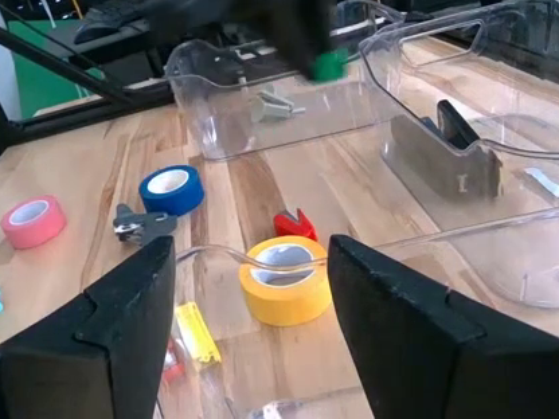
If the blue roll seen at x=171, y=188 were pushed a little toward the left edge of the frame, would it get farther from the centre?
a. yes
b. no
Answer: a
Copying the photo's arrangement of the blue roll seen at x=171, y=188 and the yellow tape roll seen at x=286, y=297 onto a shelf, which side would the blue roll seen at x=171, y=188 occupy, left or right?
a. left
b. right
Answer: a
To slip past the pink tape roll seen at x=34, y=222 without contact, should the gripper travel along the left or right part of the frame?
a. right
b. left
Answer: a
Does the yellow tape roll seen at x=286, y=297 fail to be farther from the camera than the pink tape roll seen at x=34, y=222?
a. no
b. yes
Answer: b
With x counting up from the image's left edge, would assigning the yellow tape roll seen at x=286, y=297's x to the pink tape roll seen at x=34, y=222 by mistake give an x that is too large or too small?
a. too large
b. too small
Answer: a
